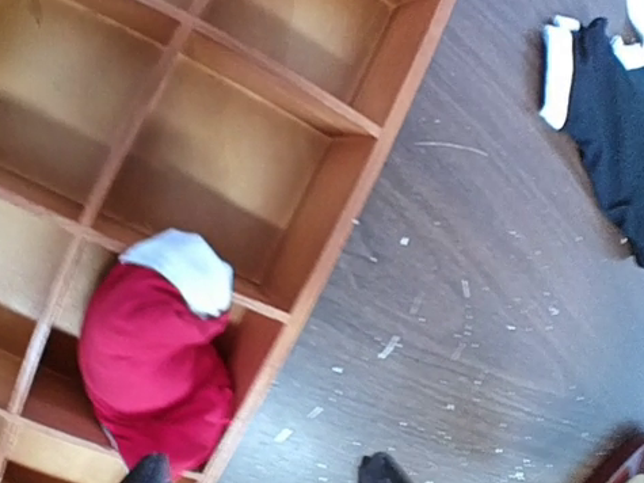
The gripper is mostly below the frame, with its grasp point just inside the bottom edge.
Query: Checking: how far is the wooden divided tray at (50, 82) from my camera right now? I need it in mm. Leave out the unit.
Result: 180
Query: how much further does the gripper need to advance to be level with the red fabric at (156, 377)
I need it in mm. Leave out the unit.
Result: 66
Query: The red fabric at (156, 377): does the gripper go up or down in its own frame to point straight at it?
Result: down
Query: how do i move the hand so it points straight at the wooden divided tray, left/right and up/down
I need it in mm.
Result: 95 left, then 75 up
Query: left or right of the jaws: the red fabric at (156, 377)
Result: left
